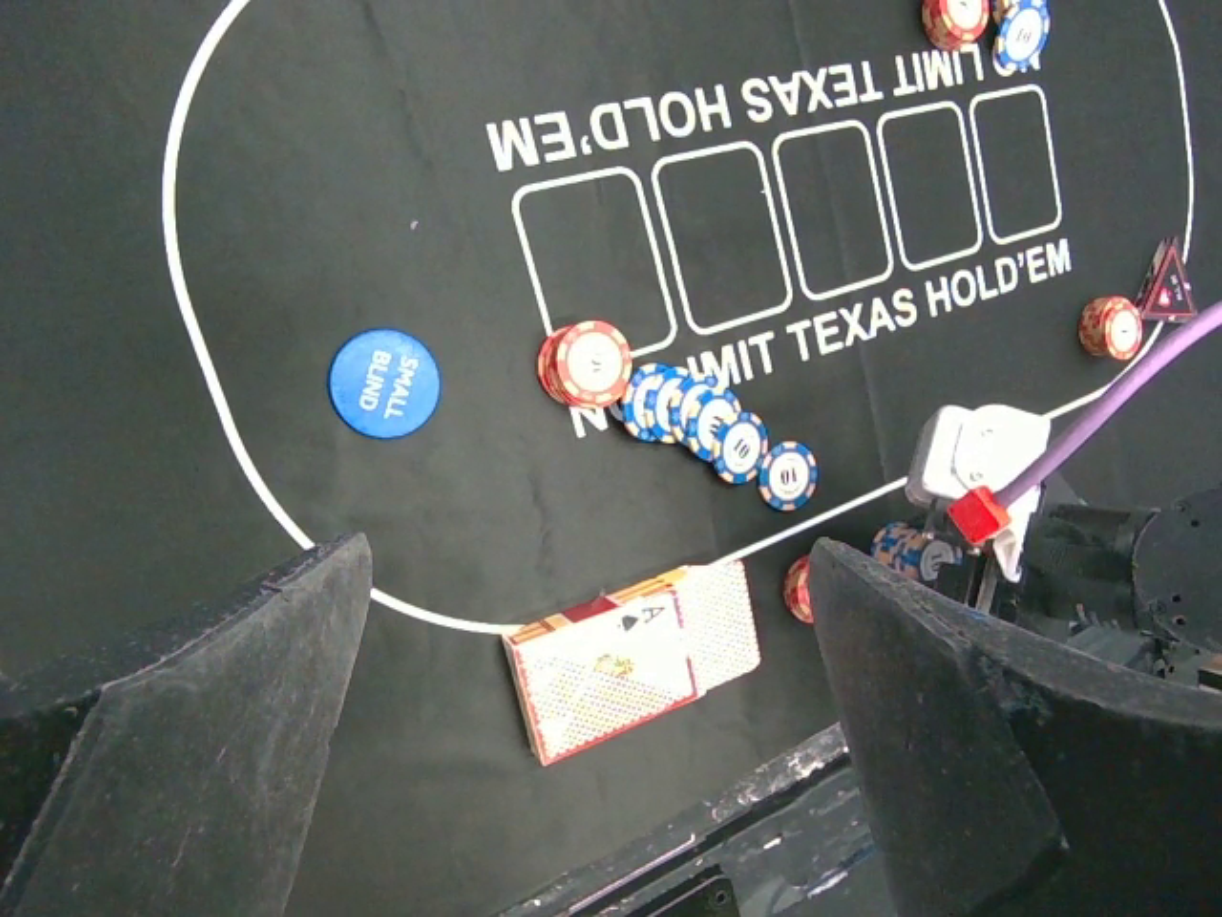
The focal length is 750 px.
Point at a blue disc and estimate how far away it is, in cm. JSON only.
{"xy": [384, 381], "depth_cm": 33.9}
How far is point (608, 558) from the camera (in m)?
0.40
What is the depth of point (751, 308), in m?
0.42
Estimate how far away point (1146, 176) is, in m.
0.54
